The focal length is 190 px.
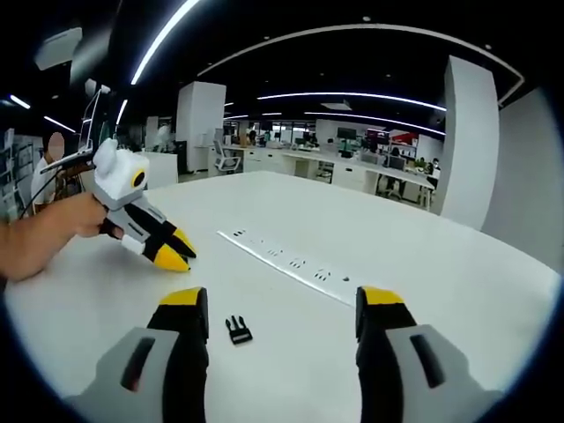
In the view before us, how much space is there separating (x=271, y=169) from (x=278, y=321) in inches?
106.85

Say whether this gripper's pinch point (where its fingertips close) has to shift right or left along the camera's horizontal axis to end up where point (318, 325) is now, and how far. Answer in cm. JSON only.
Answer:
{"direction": "right", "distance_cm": 2.8}

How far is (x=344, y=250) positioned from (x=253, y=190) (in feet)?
1.291

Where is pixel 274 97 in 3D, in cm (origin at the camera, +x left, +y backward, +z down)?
(19.5, -463.7, -327.5)

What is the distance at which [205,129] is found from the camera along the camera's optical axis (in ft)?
13.749

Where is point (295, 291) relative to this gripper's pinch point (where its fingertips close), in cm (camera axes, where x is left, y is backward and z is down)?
(-0.7, -8.8, 4.4)

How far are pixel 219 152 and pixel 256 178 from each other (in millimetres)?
2767

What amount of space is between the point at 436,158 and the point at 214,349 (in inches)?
238.24

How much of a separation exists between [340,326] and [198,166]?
485.8cm

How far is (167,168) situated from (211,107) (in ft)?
10.540

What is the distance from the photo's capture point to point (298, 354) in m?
0.135

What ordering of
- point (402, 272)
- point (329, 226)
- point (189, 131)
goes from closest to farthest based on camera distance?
point (402, 272) → point (329, 226) → point (189, 131)

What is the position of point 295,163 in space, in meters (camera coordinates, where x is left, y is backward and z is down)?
(-0.229, -2.890, -0.759)

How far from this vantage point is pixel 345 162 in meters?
2.123

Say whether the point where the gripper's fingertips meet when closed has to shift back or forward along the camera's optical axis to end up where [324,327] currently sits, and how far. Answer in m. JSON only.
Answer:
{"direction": "forward", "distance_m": 0.037}

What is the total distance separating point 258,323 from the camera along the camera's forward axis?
0.167m

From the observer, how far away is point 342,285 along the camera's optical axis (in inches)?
8.88

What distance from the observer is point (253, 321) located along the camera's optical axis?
170mm

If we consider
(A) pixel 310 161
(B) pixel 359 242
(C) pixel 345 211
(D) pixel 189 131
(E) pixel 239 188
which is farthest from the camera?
(D) pixel 189 131

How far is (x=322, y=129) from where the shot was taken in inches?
188.49

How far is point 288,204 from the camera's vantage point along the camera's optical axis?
515 millimetres

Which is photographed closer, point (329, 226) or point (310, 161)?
point (329, 226)

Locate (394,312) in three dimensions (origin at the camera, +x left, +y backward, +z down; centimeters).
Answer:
(-5.6, -7.0, 5.1)

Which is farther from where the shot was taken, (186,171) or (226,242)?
(186,171)

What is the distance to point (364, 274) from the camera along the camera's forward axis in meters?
0.246

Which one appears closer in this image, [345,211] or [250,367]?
[250,367]

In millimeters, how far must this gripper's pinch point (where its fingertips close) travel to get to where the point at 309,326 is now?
79
